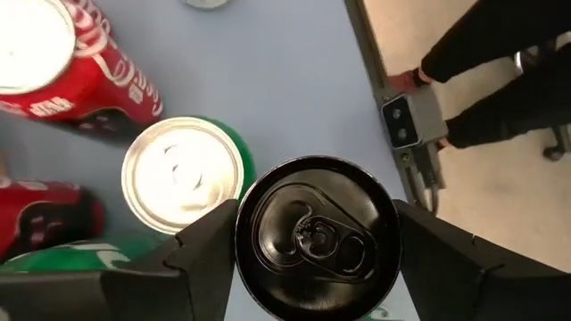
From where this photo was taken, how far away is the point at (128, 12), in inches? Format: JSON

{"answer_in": 10.2}

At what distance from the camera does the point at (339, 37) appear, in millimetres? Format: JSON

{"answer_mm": 286}

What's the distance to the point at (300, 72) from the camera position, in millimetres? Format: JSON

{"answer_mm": 276}

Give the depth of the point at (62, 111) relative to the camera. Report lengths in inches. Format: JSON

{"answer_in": 5.7}

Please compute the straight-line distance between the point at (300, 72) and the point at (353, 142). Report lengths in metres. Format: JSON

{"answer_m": 0.084}

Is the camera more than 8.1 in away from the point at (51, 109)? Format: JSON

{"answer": false}

